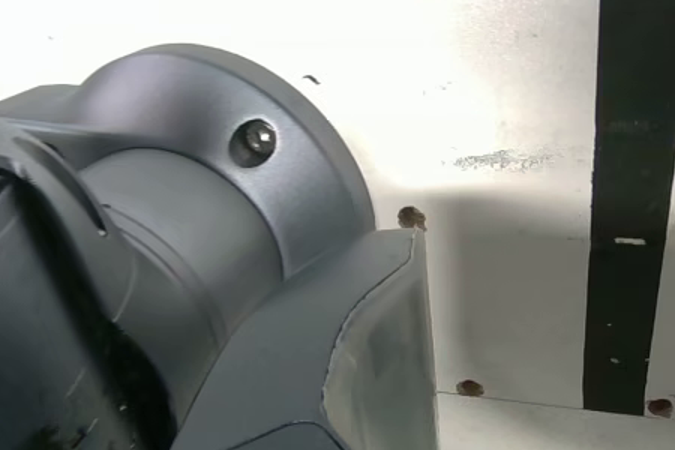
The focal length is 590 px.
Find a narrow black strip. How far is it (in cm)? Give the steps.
Location: (638, 168)
Endpoints: (592, 168), (673, 172)
Size in the image = √((673 - 592)² + (172 - 168)²) = 81 px
True size ≈ 2.0 cm
Distance from the camera = focal length · true size / size in the image = 590 · 2.0 / 81 = 14.6 cm
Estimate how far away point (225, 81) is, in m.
0.157
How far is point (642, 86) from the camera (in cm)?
13.8
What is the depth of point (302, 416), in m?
0.075
